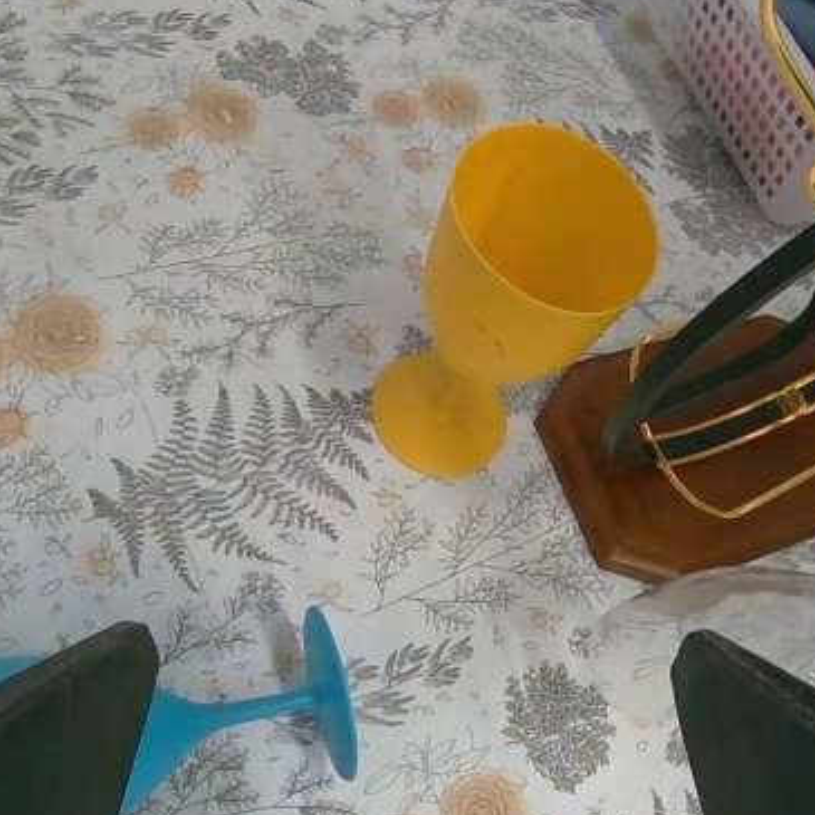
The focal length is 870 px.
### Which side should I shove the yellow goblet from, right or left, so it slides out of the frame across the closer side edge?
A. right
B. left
B

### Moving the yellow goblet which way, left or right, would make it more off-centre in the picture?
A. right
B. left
A

